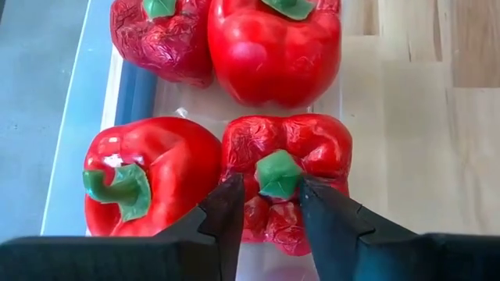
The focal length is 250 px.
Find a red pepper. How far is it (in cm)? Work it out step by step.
Location: (285, 176)
Endpoints: (281, 250), (288, 117)
Size in pixels = √((288 - 281)² + (250 - 117)²) = 133 px
Real size ≈ 5.9 cm
Depth = focal length × real size / size in pixels = 250 × 5.9 / 133 = 11.1 cm
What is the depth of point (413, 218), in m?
0.176
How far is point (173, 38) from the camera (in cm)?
13.4
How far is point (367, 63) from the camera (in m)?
0.197
